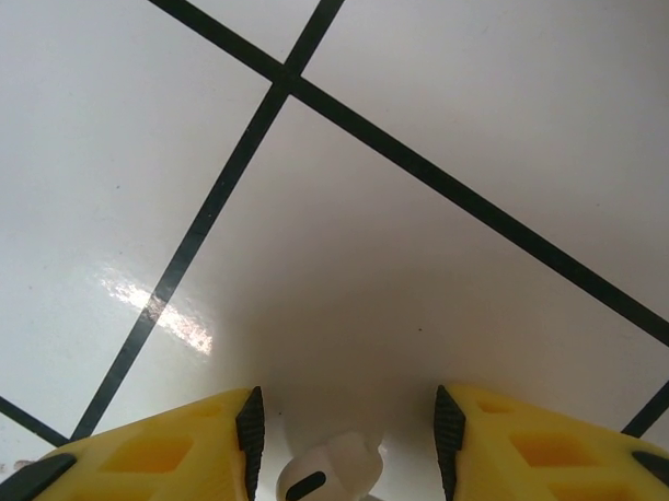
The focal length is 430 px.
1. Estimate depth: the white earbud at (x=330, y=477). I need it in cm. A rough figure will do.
Its depth is about 9 cm.
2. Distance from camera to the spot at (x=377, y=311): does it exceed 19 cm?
No
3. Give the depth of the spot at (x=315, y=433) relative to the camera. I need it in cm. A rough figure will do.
Roughly 10 cm from the viewpoint.
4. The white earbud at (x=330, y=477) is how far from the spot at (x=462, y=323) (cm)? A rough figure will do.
Estimated: 4 cm.
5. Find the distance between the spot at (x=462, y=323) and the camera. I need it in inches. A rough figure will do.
It's about 4 in away.
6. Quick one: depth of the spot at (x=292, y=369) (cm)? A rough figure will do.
Looks like 10 cm.
